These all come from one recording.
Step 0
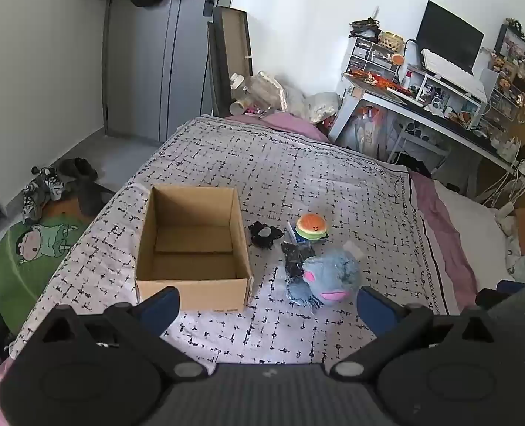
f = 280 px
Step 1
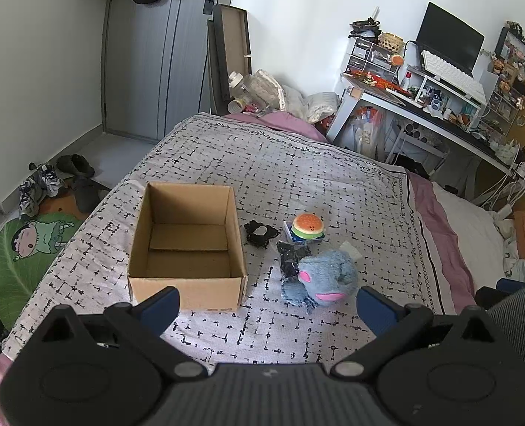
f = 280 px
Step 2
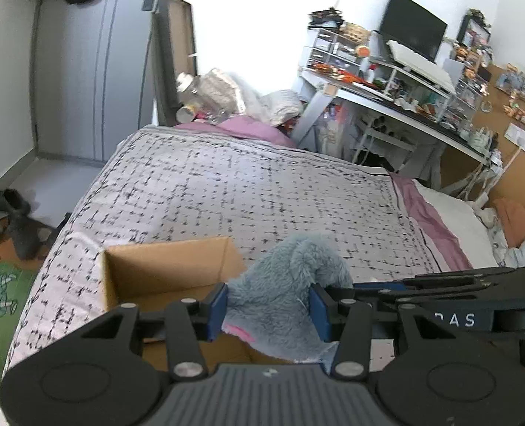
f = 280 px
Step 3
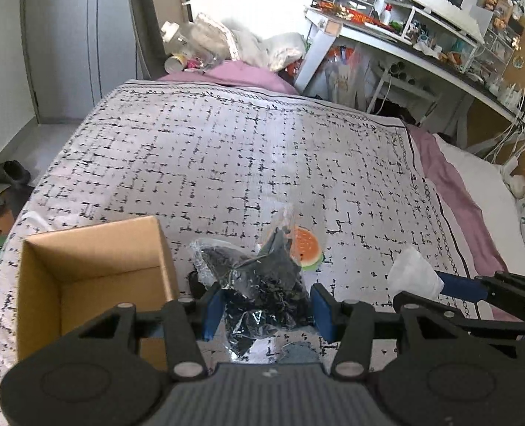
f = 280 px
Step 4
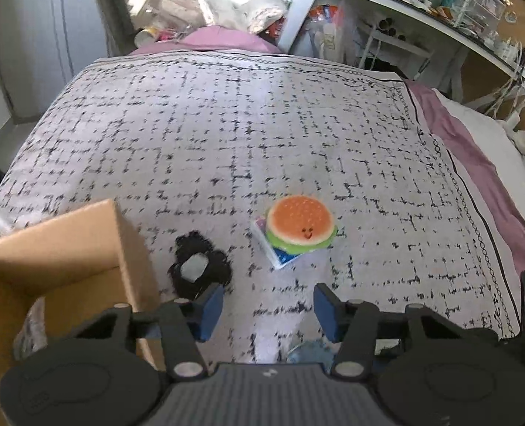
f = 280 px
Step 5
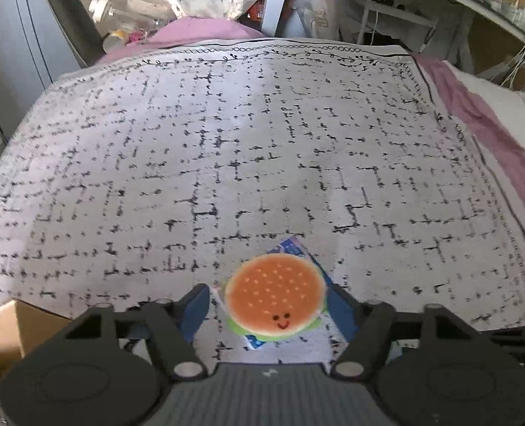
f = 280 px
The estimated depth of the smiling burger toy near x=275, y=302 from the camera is 5.7 inches.
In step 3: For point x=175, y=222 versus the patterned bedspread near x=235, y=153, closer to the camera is point x=175, y=222.
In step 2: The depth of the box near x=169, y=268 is 12.3 inches.
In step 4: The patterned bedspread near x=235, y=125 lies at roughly 15.2 inches from the camera.
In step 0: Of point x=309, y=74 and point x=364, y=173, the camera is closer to point x=364, y=173.
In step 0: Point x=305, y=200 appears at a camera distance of 25.4 inches.
